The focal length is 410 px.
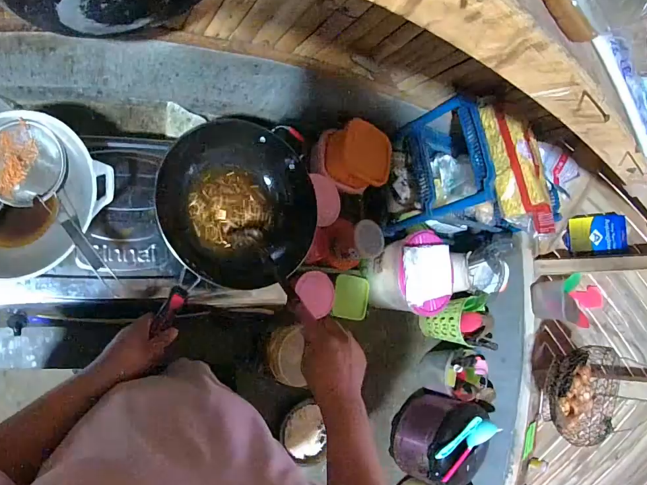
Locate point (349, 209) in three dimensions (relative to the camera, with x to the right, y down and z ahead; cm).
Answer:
(7.1, -8.8, 109.9)

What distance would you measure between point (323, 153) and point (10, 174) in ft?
2.286

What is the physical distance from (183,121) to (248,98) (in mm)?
159

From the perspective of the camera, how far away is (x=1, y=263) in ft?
1.693

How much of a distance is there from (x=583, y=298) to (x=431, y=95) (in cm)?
68.7

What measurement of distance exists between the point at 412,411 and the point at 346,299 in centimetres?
40.5

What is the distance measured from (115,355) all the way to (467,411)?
0.945 metres

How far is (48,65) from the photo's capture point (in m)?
0.594

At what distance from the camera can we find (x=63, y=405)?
0.400m

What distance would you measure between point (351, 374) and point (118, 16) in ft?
1.834

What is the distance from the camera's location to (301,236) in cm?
76.2

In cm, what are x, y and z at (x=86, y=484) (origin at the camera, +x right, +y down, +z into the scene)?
(-16.6, 17.8, 22.0)

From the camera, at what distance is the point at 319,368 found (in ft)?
1.794

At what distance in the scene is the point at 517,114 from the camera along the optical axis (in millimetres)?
847

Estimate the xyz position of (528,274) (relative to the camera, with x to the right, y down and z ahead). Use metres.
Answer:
(0.631, 0.070, 1.116)

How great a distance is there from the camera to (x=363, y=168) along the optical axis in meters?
0.975

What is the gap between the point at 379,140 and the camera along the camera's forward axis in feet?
3.174

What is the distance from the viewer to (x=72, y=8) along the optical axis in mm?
341
